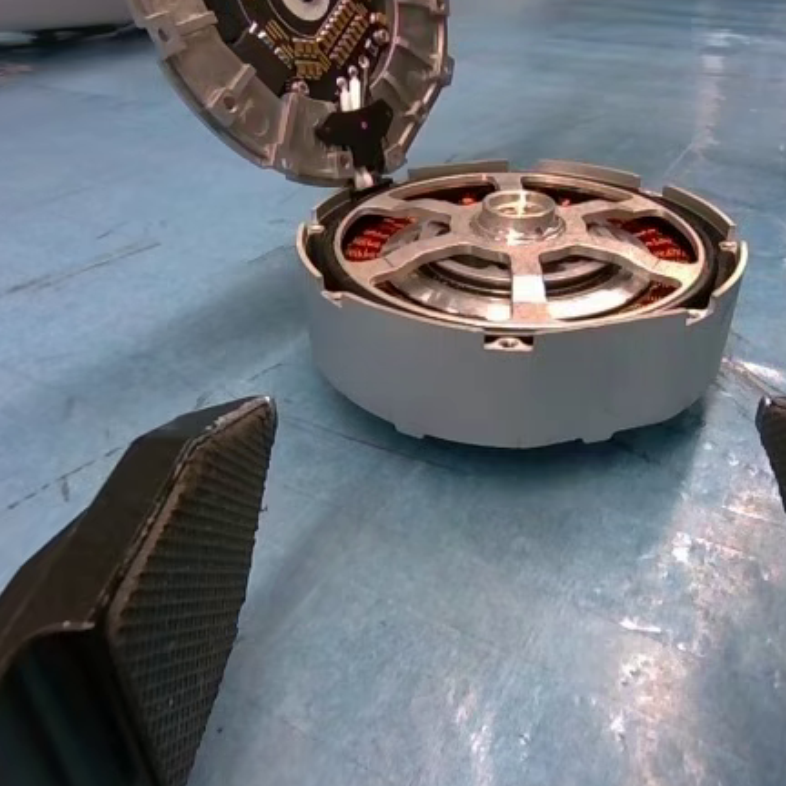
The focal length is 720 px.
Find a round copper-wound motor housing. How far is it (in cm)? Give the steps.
Location: (497, 306)
Endpoints: (310, 304), (734, 304)
Span in the image = 734 − 310 = 424 px
Actual span ≈ 7.9 cm
Depth = focal length × actual span ÷ span in the image = 720 × 7.9 ÷ 424 = 13.4 cm
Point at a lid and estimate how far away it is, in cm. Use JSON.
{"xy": [299, 35], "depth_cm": 16.1}
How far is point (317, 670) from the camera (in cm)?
10.4
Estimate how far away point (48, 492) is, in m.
0.135
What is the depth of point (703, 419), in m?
0.151
